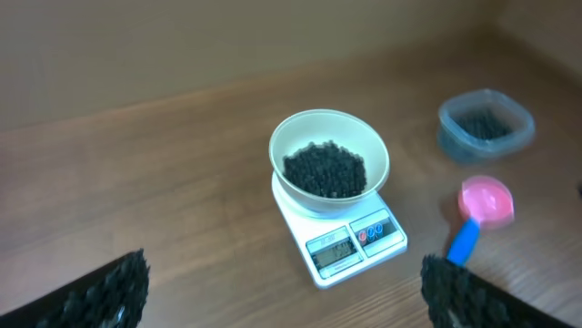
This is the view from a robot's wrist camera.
the spot at <548, 125> or the spot at <415, 243> in front: The spot at <415, 243>
the spot at <456, 188> or the spot at <356, 37> in front: The spot at <456, 188>
the spot at <262, 237> or the spot at <335, 103> in front: The spot at <262, 237>
